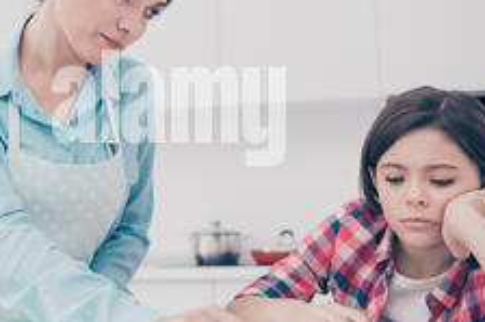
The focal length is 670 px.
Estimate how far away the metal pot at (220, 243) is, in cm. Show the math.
Edge pixels: (192, 240), (243, 240)
Actual size ≈ 17.0 cm
Apparent size = 243 - 192 = 51 px
Distance from the camera = focal length × actual size / apparent size = 670 × 17.0 / 51 = 223.3 cm
